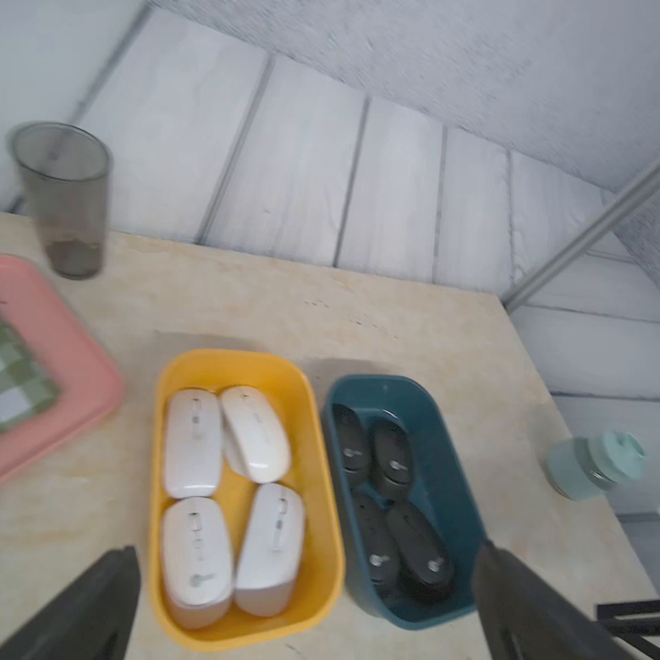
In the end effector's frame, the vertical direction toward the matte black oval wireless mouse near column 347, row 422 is down.
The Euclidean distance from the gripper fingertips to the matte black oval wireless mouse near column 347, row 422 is 36.2 centimetres.
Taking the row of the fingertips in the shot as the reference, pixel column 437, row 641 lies below it.
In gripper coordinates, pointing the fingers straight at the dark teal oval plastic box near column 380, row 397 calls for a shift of 11.5 centimetres to the right and 19.1 centimetres down.
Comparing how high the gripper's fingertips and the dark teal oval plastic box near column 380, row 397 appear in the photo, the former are lower.
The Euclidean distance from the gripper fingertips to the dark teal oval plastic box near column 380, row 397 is 41.2 centimetres.
